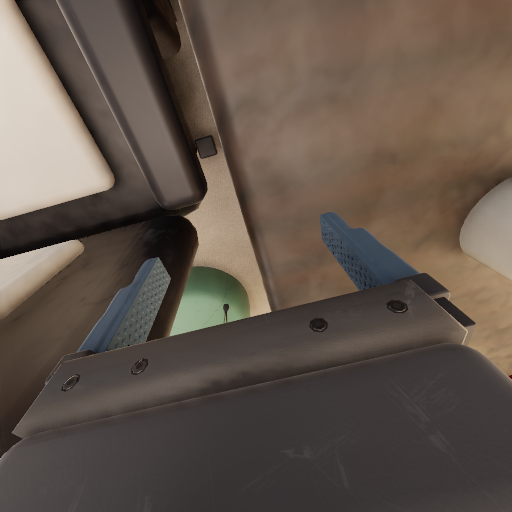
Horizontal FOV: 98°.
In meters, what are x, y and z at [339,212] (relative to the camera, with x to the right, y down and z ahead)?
(0.081, -0.042, 0.213)

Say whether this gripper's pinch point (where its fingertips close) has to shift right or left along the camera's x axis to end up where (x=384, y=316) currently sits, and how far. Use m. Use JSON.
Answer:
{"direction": "right", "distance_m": 0.043}

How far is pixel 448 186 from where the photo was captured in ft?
0.68

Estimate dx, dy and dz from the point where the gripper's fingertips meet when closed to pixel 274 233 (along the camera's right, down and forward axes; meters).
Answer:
(0.029, -0.017, 0.068)

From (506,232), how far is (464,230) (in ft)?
0.12

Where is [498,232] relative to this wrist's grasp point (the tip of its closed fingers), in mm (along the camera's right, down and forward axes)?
(228, -16, 46)

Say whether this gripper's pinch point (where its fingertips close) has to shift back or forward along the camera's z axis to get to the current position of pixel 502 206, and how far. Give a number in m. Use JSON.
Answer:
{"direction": "forward", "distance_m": 0.046}

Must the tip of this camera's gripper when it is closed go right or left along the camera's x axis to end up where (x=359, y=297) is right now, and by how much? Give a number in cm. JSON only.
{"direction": "right", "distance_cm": 4.0}

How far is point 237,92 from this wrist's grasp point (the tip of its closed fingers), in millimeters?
113

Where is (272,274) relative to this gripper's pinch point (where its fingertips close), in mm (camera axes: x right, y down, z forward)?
(29, 26, 96)

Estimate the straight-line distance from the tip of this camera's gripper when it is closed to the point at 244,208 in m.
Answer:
0.07

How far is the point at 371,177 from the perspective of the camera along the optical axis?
198 mm

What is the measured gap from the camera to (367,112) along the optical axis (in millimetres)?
172

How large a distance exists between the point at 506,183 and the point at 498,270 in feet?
0.27

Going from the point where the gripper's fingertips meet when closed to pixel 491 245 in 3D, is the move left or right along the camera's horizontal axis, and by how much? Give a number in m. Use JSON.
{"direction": "right", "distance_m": 0.230}

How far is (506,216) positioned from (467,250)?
5.3cm

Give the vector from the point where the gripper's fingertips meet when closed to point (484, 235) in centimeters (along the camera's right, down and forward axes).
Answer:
(22.8, -1.4, 5.8)

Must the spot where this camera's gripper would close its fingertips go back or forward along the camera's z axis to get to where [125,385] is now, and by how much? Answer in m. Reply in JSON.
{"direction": "back", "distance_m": 0.095}

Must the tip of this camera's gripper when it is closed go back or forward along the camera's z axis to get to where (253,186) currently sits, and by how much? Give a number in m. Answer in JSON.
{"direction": "forward", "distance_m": 0.043}

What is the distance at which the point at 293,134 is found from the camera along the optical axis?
0.577 ft
